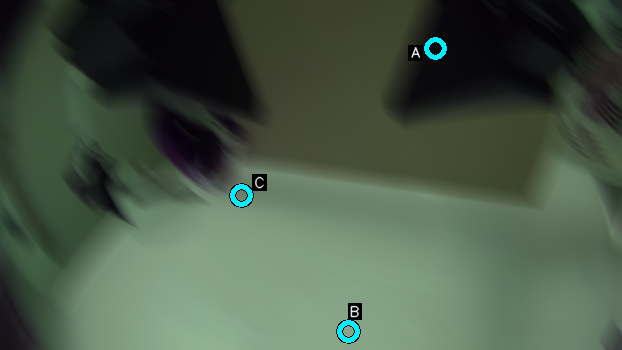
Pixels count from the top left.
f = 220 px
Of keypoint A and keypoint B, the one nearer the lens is keypoint A.
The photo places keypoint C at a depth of 75.9 centimeters.
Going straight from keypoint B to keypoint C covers 58.4 centimeters.
